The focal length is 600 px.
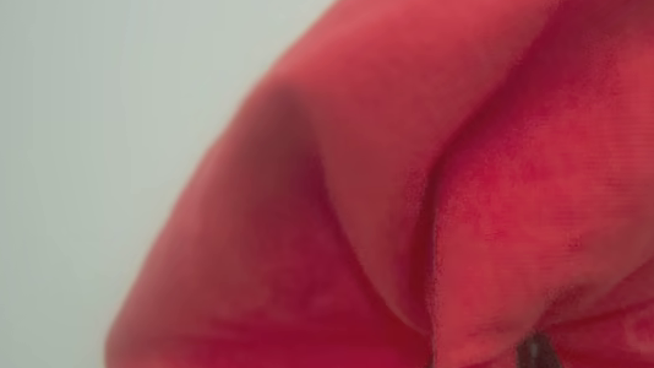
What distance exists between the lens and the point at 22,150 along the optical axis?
1.694 feet

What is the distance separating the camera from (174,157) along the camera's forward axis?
1.812 feet

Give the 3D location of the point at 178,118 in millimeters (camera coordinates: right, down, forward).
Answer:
(-113, -49, 549)

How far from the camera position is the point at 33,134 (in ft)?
1.694

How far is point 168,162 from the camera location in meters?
0.551

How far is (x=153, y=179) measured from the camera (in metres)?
0.549

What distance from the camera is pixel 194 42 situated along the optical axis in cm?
54.2

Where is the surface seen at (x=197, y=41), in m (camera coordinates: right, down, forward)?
(-0.095, -0.109, 0.544)

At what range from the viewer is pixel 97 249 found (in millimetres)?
544

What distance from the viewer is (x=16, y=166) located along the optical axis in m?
0.516

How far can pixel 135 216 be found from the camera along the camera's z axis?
1.803 feet
